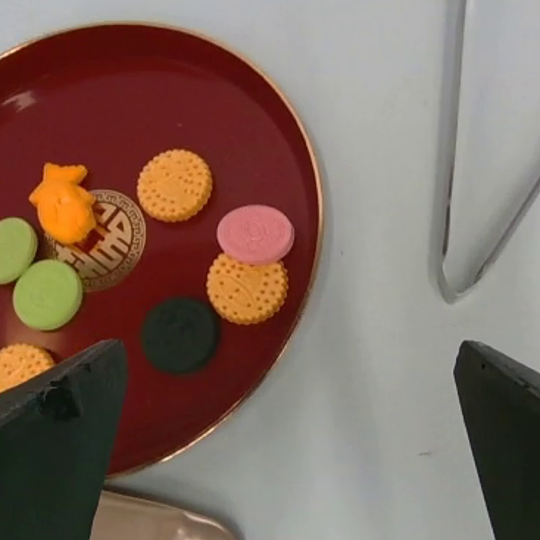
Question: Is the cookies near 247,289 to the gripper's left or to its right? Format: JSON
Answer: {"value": "left"}

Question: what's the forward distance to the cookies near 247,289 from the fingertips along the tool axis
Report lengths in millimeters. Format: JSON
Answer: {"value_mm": 131}

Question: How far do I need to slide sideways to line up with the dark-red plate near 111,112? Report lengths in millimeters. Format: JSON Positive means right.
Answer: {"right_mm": -125}

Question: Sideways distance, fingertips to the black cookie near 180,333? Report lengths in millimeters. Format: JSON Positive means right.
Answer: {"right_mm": -64}

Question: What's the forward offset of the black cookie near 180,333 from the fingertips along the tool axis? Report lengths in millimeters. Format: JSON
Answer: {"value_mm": 109}

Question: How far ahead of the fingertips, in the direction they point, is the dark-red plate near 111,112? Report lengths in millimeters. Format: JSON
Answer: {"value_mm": 264}

